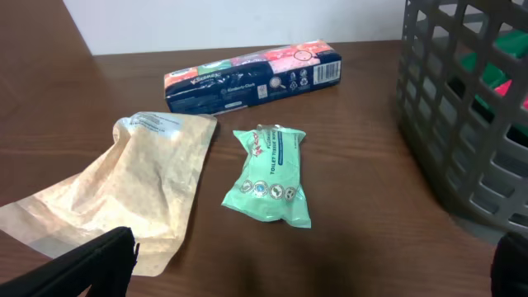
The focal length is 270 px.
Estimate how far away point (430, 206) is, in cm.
25.9
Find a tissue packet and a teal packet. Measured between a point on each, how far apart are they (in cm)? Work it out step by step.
Tissue packet: at (246, 81), depth ≈ 38.7 cm
Teal packet: at (265, 196), depth ≈ 24.7 cm
Offset in the image plane ≈ 14.4 cm
Depth offset = 38.7 − 24.7 = 14.0 cm
Distance = √(offset in the image plane² + depth offset²) = √(14.4² + 14.0²) = 20.1 cm
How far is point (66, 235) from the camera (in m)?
0.238
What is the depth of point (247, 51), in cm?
57.8
